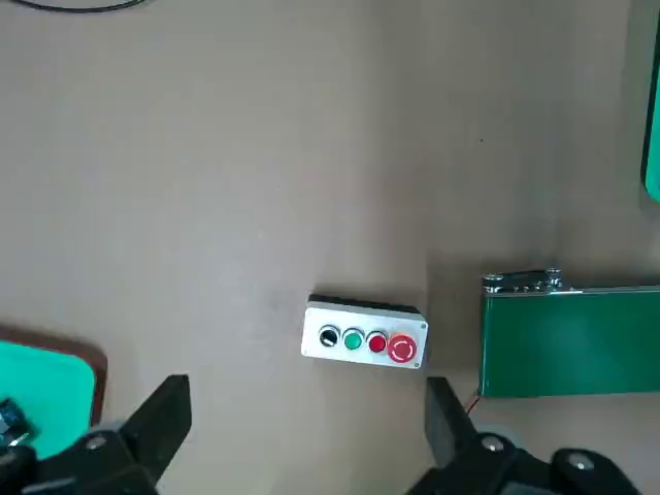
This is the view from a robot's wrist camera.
[INFO] the control box at (363, 334) lateral side relative to the gripper: right
[INFO] remaining stroke from fingertips to the control box at (363, 334): 381 mm
